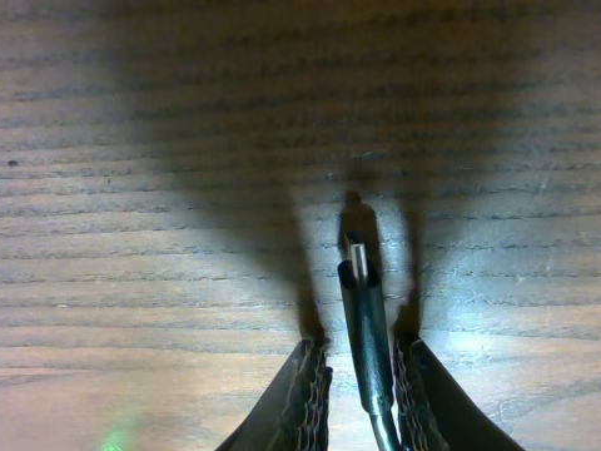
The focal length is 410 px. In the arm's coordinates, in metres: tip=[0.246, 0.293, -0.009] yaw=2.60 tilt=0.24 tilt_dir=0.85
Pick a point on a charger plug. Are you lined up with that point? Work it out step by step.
Charger plug: pixel (363, 301)
Spot straight below the gripper: (348, 372)
Error right in the picture ≈ 0.003 m
Error up in the picture ≈ 0.025 m
Picture right, in the arm's axes = (cos(yaw), sin(yaw)) = (cos(2.60), sin(2.60)) = (-0.857, 0.516)
Picture up, in the arm's axes = (-sin(yaw), cos(yaw)) = (-0.516, -0.857)
Move = error right × picture right + error up × picture up = 0.003 × (-0.857, 0.516) + 0.025 × (-0.516, -0.857) = (-0.015, -0.020) m
New position = tip + move = (0.246, 0.293) + (-0.015, -0.020) = (0.231, 0.273) m
Length of the move = √((-0.015)² + (-0.020)²) = 0.025 m
Lined up (within 0.02 m)? 0.025 ≥ 0.02, so no
